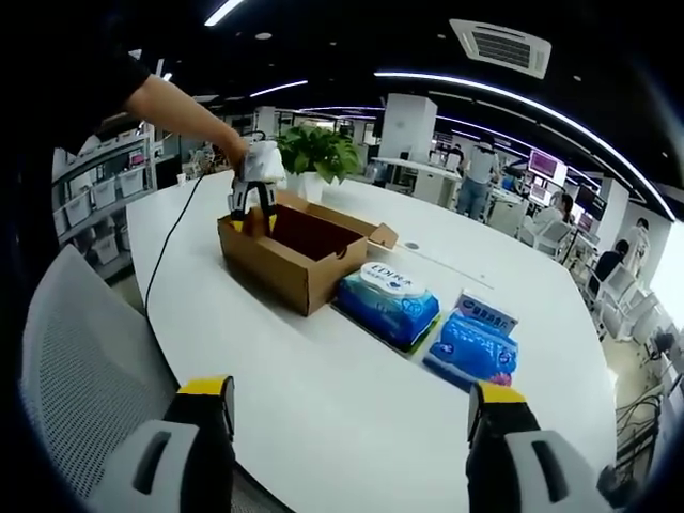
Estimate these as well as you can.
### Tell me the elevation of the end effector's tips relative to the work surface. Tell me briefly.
The tool tip's height over the work surface is 5.6in.

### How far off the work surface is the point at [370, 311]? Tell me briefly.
The point at [370, 311] is 1.1in above the work surface.

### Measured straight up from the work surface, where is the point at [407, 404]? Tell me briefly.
Relative to the work surface, the height of the point at [407, 404] is 0.0in.

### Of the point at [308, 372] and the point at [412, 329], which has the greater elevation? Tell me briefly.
Of the point at [308, 372] and the point at [412, 329], the point at [412, 329] is higher.

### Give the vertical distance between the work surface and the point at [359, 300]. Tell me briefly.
The point at [359, 300] is 1.3in above the work surface.

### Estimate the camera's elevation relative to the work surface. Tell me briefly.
The lens's height over the work surface is 10.1in.

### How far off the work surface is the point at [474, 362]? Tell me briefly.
The point at [474, 362] is 1.7in above the work surface.

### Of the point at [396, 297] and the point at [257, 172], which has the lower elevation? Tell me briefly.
The one that's lower is the point at [396, 297].

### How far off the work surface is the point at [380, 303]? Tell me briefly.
Relative to the work surface, the height of the point at [380, 303] is 1.9in.

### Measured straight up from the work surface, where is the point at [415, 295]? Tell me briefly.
The point at [415, 295] is 2.6in above the work surface.

